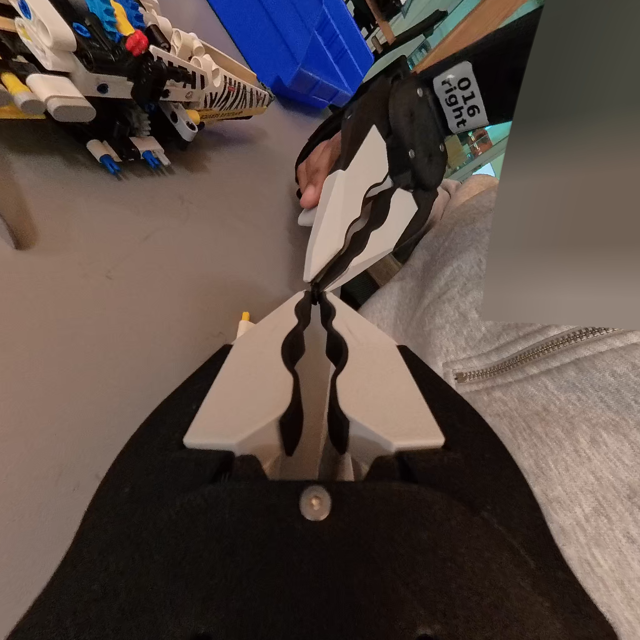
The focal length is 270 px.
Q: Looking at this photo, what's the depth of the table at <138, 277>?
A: 138 mm.
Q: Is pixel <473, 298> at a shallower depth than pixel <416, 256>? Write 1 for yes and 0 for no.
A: 1
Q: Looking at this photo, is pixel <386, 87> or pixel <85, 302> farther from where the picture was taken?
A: Pixel <386, 87>.
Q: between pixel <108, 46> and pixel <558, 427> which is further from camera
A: Pixel <558, 427>.
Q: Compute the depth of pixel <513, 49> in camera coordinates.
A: 139 mm.
